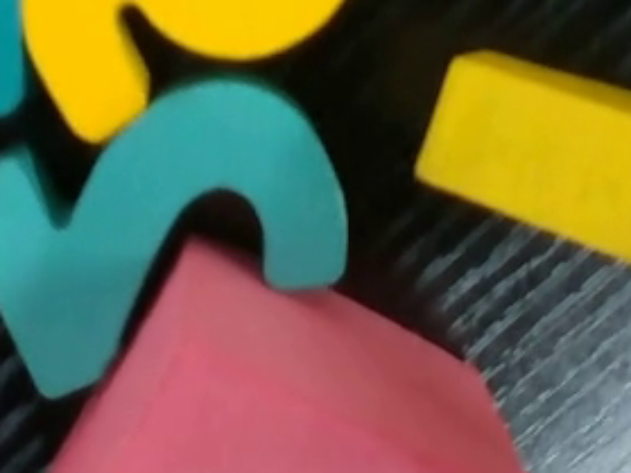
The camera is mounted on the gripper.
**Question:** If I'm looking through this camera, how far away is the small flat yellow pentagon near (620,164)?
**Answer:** roughly 12.1 centimeters

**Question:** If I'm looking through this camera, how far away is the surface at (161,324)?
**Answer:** roughly 12.9 centimeters

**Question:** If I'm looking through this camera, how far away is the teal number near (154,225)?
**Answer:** roughly 13.8 centimeters

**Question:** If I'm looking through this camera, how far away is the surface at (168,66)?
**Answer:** roughly 14.3 centimeters

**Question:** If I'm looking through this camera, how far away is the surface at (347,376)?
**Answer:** roughly 12.8 centimeters

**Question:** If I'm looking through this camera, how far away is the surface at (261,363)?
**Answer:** roughly 12.0 centimeters

